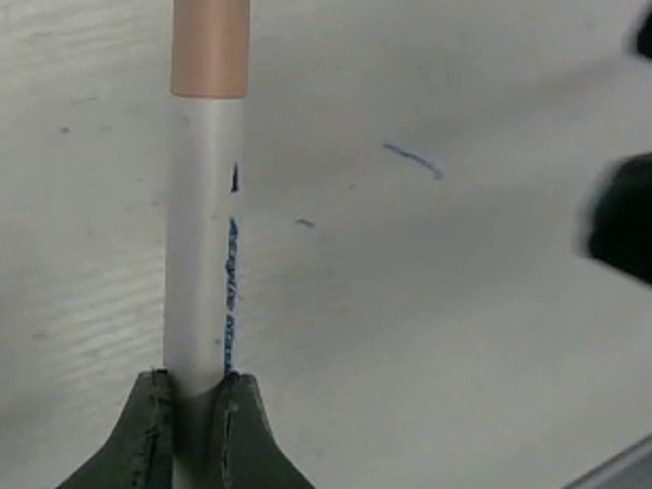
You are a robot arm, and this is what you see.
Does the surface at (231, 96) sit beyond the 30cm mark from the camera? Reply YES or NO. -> NO
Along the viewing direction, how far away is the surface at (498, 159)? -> 28.9cm
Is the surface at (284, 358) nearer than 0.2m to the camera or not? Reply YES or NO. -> NO
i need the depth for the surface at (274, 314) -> 24.9cm
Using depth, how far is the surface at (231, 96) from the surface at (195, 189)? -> 1.6cm
